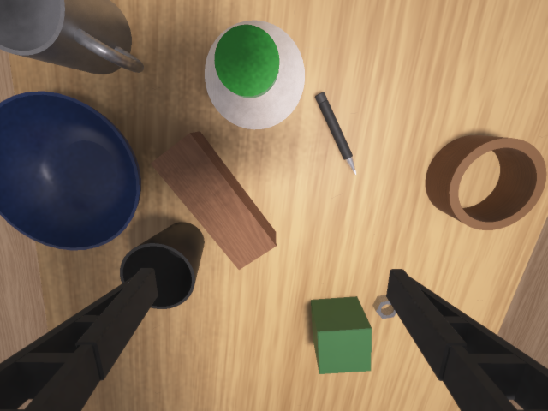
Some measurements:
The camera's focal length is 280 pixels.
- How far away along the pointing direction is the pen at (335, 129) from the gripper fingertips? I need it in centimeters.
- About 22.5 cm.
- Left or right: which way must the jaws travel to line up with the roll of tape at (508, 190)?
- That's right.
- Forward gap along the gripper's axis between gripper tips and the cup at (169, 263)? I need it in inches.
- Around 8.5 in forward.
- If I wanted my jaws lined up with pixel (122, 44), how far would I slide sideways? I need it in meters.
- I'd say 0.145 m left.
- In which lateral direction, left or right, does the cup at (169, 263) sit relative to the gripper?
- Hmm, left.
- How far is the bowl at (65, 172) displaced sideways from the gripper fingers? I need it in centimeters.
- 23.6 cm left to line up with the bowl at (65, 172).
